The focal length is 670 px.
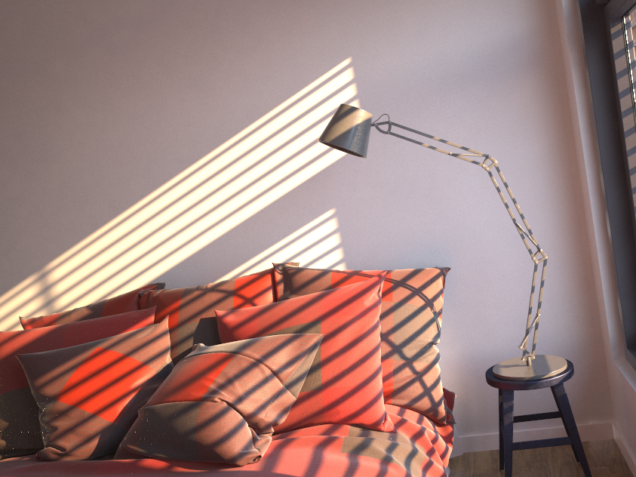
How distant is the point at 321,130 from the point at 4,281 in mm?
1865

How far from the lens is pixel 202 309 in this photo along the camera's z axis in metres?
2.90

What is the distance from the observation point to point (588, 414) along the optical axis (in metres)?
2.92

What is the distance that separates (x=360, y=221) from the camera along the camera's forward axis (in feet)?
10.1

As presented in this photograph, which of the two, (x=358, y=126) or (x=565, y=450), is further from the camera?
(x=565, y=450)

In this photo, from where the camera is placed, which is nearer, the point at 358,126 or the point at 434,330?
the point at 358,126

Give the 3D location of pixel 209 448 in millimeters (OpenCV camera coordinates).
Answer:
(-341, 659, 2072)

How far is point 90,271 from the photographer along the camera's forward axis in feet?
11.2

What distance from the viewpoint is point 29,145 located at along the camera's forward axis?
341 centimetres

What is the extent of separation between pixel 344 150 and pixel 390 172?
1.52 ft

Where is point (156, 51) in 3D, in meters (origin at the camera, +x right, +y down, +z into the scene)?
(-0.76, -0.88, 3.20)

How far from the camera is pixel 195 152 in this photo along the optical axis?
3213 mm

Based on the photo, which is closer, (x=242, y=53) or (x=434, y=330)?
(x=434, y=330)

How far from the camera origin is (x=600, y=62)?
100 inches

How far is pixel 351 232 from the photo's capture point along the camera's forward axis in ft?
10.1

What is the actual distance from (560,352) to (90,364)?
1995mm

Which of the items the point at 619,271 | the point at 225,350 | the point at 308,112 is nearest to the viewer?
the point at 225,350

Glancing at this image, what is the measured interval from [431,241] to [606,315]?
2.61 feet

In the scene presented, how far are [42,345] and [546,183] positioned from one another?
2.26 metres

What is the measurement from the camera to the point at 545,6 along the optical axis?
280 centimetres

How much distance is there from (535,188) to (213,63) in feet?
5.12

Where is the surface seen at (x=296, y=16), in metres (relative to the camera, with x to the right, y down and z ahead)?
(-0.10, -0.99, 3.04)

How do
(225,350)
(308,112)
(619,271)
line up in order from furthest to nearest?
(308,112)
(619,271)
(225,350)
